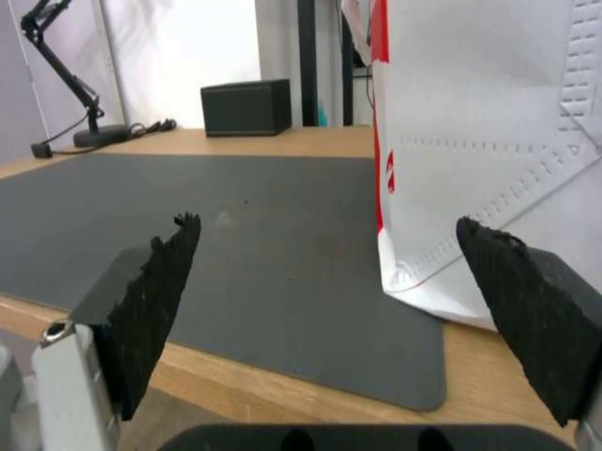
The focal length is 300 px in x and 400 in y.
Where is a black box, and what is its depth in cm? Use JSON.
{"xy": [254, 108], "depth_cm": 74.4}
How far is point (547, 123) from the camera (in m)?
0.16
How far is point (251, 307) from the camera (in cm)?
25.1
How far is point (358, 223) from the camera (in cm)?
35.3
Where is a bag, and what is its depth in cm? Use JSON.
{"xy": [488, 104], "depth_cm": 17.9}
